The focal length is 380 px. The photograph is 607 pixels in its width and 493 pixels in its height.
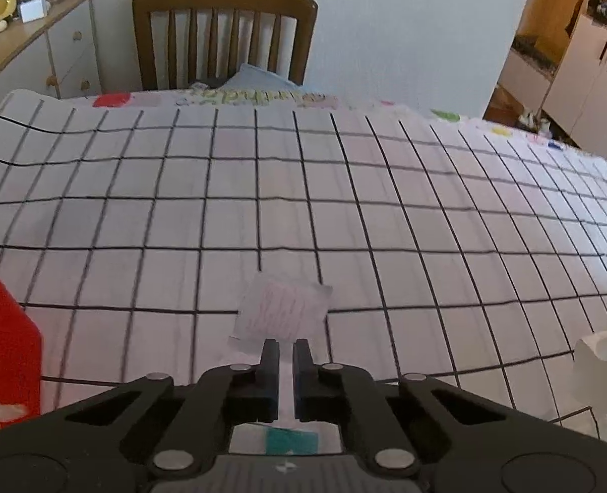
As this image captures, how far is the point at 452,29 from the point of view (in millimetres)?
968

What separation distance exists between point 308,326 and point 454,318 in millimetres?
100

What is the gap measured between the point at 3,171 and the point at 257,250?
9.85 inches

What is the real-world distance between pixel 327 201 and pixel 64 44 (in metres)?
0.736

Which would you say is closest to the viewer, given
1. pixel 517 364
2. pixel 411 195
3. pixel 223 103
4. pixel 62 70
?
pixel 517 364

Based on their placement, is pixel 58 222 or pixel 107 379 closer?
pixel 107 379

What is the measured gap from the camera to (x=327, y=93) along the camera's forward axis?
1.098 metres

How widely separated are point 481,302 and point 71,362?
0.269 m

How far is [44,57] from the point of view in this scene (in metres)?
0.525

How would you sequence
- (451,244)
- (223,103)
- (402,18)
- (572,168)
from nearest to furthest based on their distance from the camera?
1. (451,244)
2. (223,103)
3. (572,168)
4. (402,18)

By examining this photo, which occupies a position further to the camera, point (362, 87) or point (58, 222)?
point (362, 87)

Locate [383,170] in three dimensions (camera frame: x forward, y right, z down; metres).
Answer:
(0.324, 0.071, -0.067)

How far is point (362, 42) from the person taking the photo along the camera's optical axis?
3.220 ft

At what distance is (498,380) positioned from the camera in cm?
20.8

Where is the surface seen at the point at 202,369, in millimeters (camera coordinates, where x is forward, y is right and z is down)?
(190, -54, 66)

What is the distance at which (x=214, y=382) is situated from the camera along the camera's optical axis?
0.092 metres

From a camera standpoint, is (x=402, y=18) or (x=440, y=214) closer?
(x=440, y=214)

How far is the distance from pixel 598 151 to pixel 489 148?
2.119 m

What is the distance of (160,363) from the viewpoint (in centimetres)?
18.8

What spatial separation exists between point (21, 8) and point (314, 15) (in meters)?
0.651

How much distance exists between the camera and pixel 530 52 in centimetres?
214.9

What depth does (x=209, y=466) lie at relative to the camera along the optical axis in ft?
0.183

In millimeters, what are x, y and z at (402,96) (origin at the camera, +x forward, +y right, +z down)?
(1143, 327, -493)
